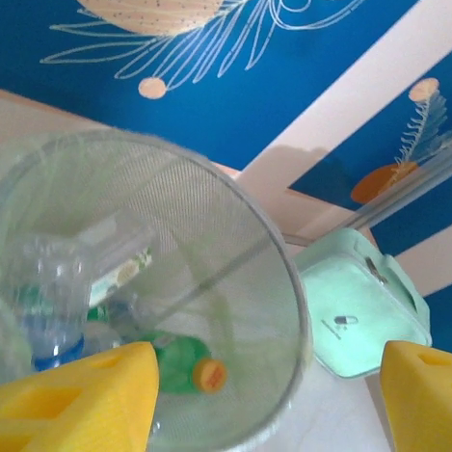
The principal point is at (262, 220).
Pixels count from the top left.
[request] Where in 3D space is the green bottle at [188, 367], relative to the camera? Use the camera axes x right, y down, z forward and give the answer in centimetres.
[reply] (-7.3, 14.6, 37.4)
